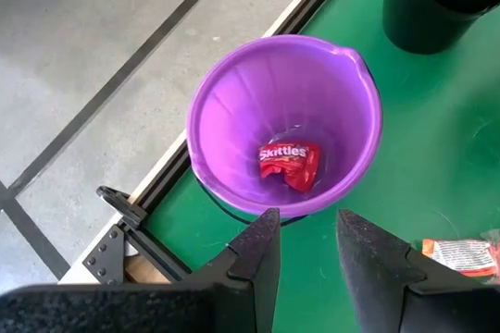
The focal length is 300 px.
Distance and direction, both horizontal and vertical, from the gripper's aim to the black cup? Right: 15.1 cm / up: 9.5 cm
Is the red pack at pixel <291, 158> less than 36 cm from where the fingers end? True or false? True
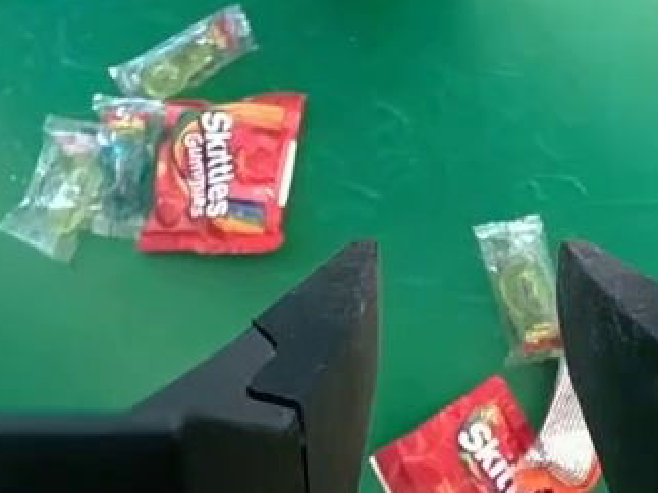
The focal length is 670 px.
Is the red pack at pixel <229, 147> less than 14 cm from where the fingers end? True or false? False
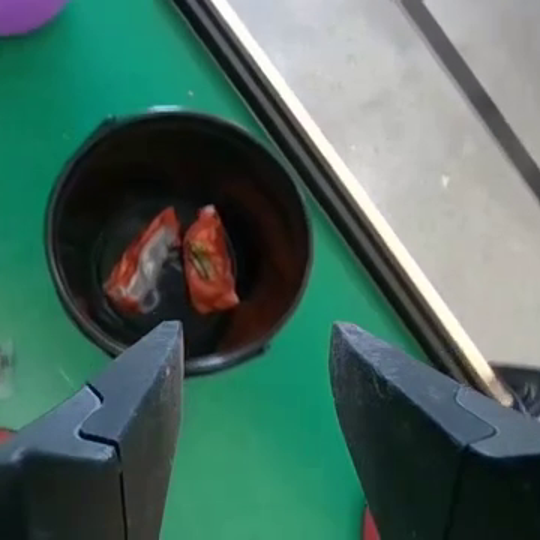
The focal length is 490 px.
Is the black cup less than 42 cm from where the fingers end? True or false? True
